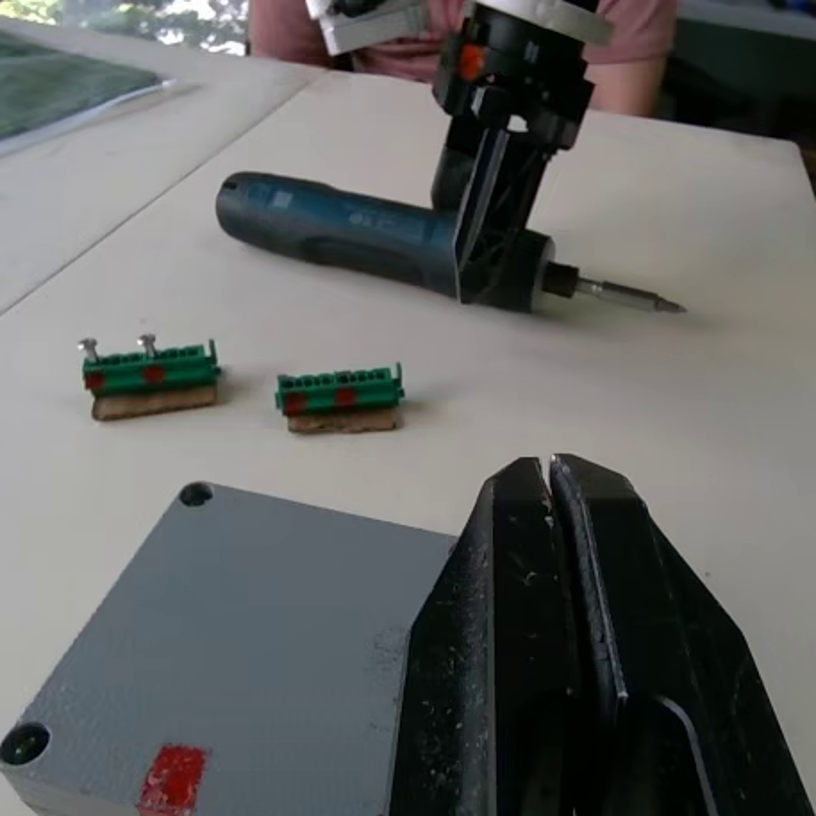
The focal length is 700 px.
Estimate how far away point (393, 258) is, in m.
0.32
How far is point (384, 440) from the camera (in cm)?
26.1
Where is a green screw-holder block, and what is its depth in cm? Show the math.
Location: (366, 388)
Endpoints: (275, 397), (401, 384)
Size in the image = √((401 − 275)² + (397 − 384)²) = 127 px
Actual size ≈ 4.6 cm
Distance from the camera = focal length × actual size / size in the image = 700 × 4.6 / 127 = 25.4 cm
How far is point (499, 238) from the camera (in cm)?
28.2
